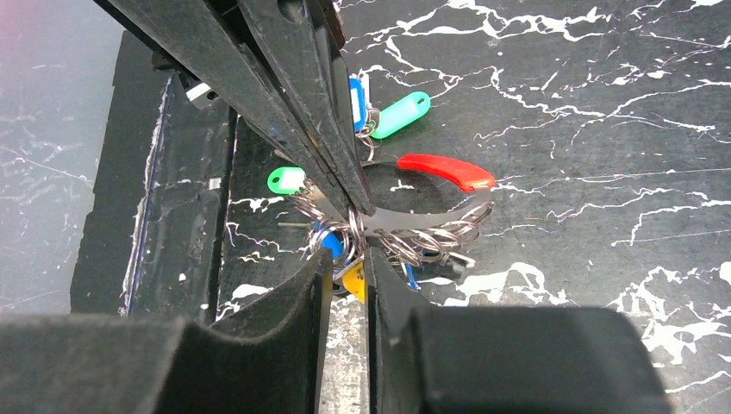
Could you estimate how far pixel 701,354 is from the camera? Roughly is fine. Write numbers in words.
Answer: One hundred ninety-seven millimetres
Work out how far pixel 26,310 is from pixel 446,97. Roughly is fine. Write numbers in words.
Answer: Three hundred sixty-three millimetres
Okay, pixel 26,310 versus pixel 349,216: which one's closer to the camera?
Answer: Pixel 349,216
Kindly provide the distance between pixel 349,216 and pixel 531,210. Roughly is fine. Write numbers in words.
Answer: One hundred forty-one millimetres
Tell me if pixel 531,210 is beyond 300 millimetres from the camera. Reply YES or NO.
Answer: NO
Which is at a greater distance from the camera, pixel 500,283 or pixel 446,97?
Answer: Pixel 446,97
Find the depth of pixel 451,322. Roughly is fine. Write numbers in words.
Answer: Thirty-three millimetres
